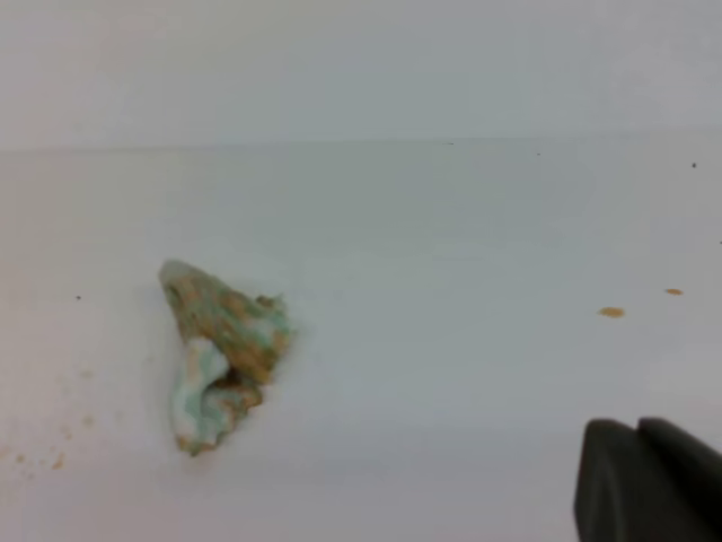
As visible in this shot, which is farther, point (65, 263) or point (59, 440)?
point (65, 263)

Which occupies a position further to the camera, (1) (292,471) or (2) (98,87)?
(2) (98,87)

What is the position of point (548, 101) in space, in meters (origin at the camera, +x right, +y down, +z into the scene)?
(0.175, -0.166, 0.605)

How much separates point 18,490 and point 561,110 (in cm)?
51.3

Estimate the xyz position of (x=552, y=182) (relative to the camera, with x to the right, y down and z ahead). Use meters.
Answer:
(0.161, -0.086, 0.546)

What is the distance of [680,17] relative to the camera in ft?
1.85

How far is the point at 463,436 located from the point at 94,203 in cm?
34.0

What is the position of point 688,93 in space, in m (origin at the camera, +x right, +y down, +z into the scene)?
(0.295, -0.172, 0.601)

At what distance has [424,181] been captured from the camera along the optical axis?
552 mm

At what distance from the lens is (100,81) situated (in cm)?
59.4

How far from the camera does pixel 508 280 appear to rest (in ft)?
1.45

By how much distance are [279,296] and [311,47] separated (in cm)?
25.9

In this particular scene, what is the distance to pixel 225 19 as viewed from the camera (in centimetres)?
56.4

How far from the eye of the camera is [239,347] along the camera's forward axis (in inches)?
13.87

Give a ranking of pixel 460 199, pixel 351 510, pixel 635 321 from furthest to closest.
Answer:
pixel 460 199
pixel 635 321
pixel 351 510

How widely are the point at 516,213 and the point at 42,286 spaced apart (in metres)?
0.33

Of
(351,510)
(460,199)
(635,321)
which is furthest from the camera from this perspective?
(460,199)

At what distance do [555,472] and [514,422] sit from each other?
3.2 centimetres

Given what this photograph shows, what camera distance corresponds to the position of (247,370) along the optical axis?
351 mm

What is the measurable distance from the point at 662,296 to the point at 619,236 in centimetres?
6.7

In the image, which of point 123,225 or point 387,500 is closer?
point 387,500

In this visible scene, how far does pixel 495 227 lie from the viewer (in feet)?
1.62

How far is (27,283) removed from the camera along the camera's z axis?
433mm
